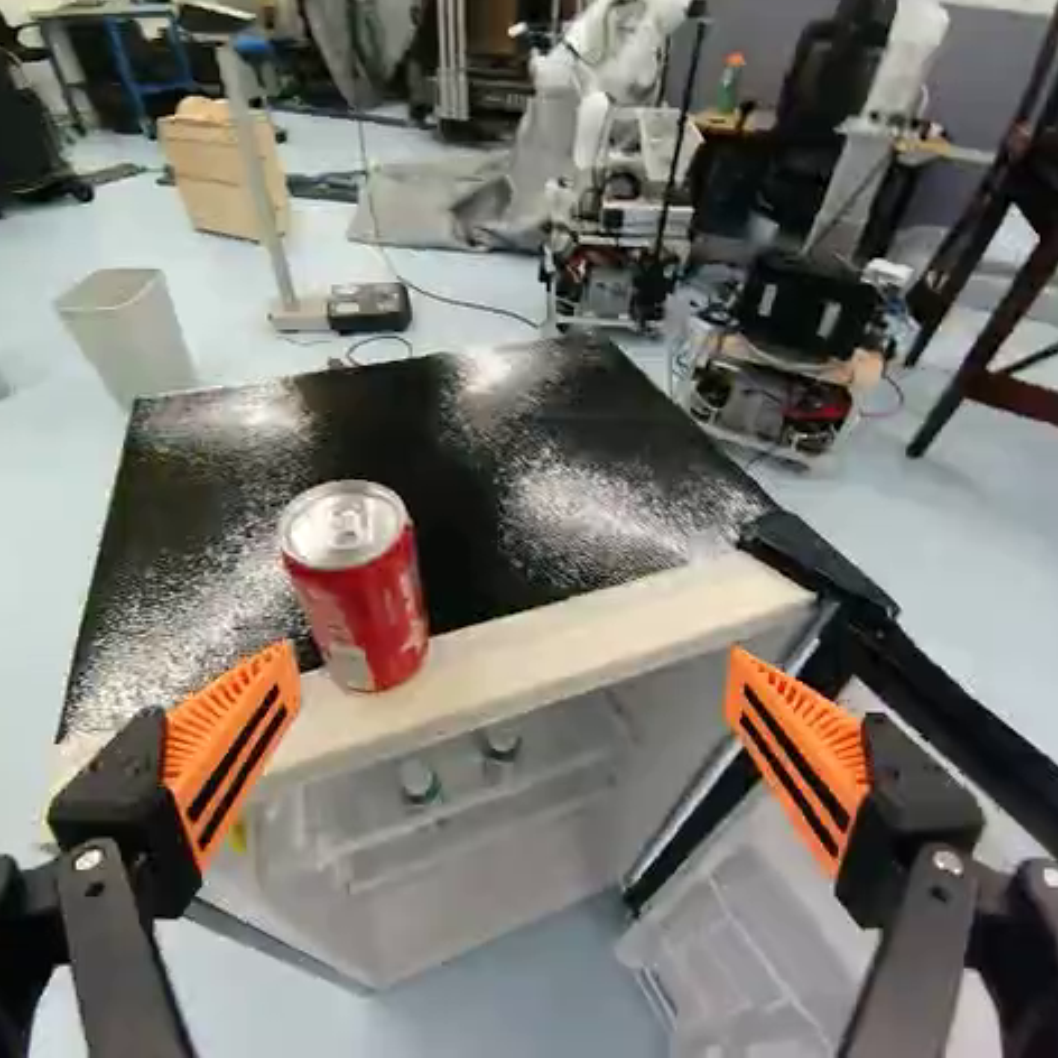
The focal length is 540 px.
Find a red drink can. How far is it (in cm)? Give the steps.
Pixel: (357, 592)
Endpoints: (297, 595), (419, 577)
Apparent size = sqrt((419 - 297)**2 + (595 - 577)**2) = 123 px
Physical size ~ 5.4 cm
Distance from the camera = focal length * physical size / apparent size = 540 * 5.4 / 123 = 23.7 cm
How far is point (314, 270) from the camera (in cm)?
282.7
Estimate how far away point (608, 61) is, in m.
1.800
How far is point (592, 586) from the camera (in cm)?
34.5
